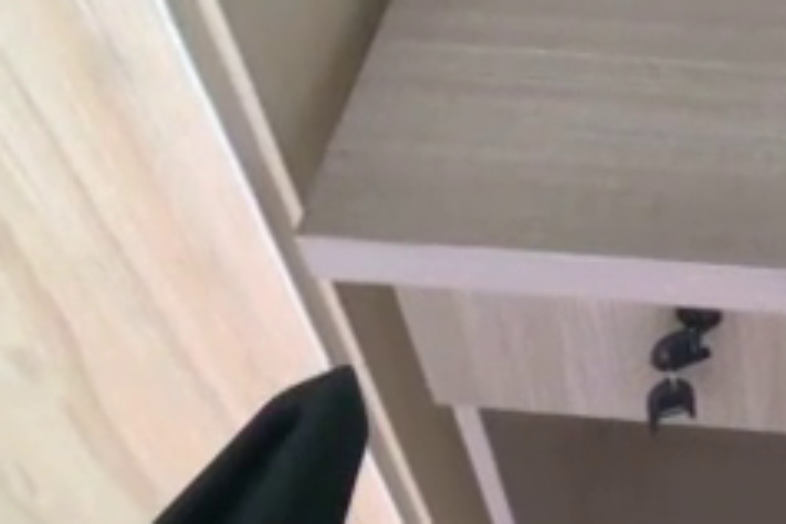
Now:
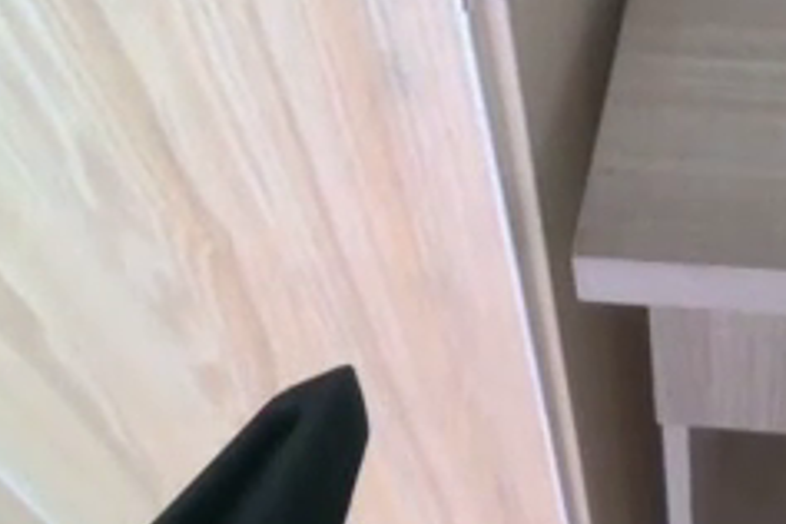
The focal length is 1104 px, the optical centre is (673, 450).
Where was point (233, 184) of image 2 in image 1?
out of view
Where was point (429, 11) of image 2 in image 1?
out of view
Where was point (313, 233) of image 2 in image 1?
[79, 215]
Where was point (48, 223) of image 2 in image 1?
out of view
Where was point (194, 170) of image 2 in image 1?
out of view
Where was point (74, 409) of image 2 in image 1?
out of view
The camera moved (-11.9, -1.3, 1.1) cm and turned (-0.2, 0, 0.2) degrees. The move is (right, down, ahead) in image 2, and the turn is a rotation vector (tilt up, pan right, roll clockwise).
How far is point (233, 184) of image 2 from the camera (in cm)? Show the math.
Same point in image 1: out of view, so can't triangulate
Estimated depth ≈ 50.1 cm
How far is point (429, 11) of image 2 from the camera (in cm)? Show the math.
Same point in image 1: out of view, so can't triangulate
Estimated depth ≈ 40.6 cm
